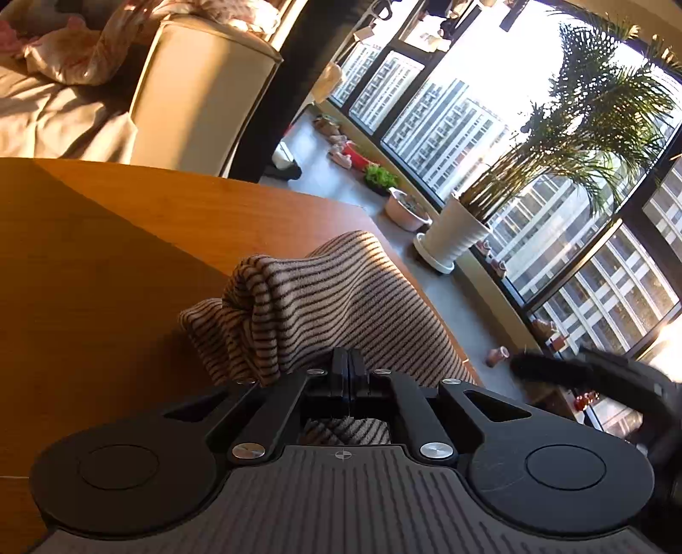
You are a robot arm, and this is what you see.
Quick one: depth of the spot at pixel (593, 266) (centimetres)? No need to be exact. 155cm
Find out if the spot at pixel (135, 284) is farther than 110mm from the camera Yes
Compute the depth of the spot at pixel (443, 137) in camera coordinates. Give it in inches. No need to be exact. 91in
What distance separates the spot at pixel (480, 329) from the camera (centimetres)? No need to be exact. 167cm
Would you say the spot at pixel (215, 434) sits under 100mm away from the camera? Yes
